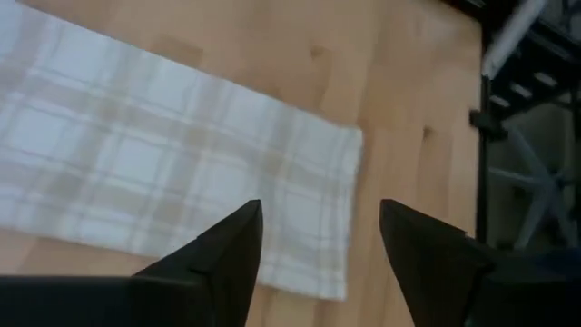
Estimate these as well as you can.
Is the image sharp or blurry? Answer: Blurry
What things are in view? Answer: A pale checked cloth on a wooden table, two dark gripper fingers, and some dark and metallic framework at the right.
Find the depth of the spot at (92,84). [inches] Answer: Approx. 10.4 in.
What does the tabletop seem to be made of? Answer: Light brown wood
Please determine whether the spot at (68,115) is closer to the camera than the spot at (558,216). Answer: Yes.
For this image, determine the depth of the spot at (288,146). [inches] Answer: Approx. 12.2 in.
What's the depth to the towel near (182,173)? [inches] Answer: Approx. 10.5 in.
